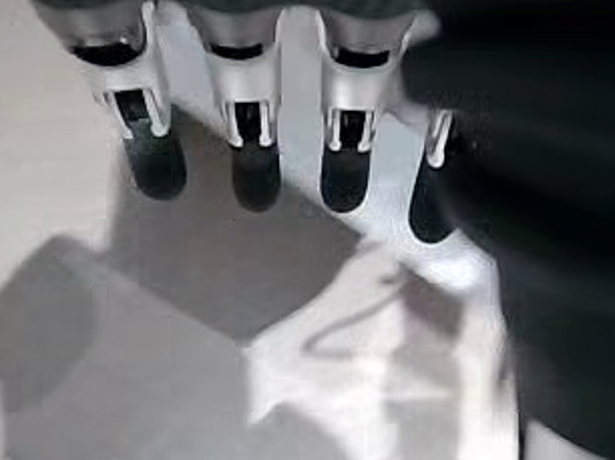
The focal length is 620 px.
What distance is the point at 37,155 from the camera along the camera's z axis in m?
0.674

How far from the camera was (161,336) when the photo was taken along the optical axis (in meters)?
0.653

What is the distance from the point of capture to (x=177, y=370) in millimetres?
646

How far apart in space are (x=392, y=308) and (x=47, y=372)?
0.403m

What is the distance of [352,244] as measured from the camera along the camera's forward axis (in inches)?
29.93

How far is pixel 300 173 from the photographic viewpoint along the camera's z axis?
0.576 meters

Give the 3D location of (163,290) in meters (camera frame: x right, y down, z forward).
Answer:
(-0.160, 0.066, 0.670)

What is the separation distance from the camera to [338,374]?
703mm

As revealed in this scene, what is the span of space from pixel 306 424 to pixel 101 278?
0.279m

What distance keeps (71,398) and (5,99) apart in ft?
1.058

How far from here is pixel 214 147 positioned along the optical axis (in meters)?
0.740

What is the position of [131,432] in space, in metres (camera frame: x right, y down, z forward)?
(-0.187, 0.211, 0.609)

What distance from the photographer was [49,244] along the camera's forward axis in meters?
0.647

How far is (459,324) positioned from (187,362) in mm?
347

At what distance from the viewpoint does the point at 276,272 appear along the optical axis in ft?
2.356

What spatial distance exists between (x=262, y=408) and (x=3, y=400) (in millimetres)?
267

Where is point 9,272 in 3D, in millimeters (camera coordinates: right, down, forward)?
(-307, 44, 626)

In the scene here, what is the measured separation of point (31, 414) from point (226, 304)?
235 mm
